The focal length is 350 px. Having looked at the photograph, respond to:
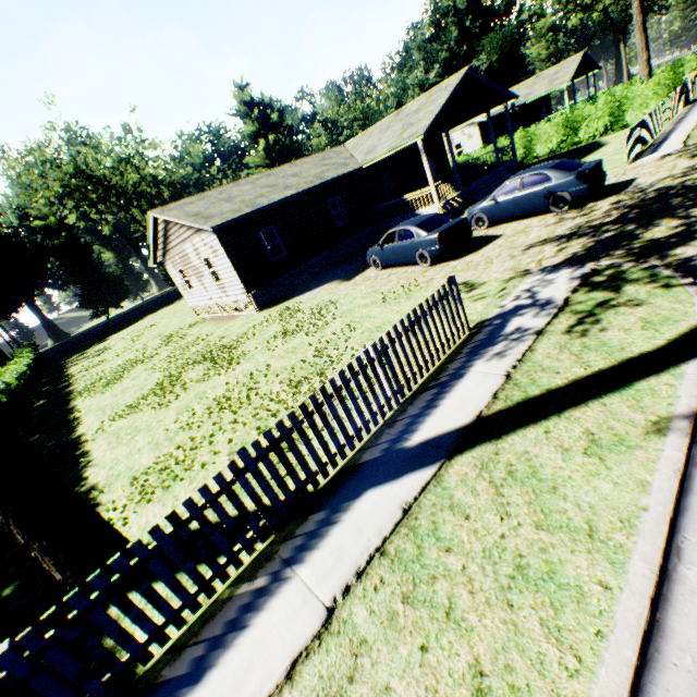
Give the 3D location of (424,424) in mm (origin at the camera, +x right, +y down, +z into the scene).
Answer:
(1139, 1139, 5242)

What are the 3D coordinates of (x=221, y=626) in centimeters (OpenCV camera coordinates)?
(-135, 295, 370)

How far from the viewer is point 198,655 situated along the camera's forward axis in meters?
3.53

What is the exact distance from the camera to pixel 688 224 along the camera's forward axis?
7609mm

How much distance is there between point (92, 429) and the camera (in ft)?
39.0

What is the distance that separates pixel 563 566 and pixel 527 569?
0.93ft

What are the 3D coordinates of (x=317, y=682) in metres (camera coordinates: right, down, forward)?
(-0.26, 2.80, 2.92)

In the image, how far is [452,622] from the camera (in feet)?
9.56

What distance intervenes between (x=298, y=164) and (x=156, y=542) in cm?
2422

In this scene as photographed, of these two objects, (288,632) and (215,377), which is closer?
(288,632)

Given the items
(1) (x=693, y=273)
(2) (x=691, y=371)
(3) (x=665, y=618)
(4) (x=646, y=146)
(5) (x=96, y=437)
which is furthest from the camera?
(4) (x=646, y=146)

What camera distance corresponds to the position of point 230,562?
13.8 feet

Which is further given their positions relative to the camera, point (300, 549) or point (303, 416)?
point (303, 416)

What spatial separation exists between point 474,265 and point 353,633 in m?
10.3

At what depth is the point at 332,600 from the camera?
11.4 ft

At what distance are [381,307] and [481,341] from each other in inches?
187

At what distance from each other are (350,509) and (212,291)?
1876 cm

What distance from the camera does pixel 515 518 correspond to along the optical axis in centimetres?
346

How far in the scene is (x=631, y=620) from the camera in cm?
250

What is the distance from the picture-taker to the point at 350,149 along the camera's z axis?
969 inches

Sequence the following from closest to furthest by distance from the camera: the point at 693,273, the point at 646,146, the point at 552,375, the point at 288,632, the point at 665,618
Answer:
the point at 665,618 → the point at 288,632 → the point at 552,375 → the point at 693,273 → the point at 646,146

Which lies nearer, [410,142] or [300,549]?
[300,549]

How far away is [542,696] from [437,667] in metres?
0.73
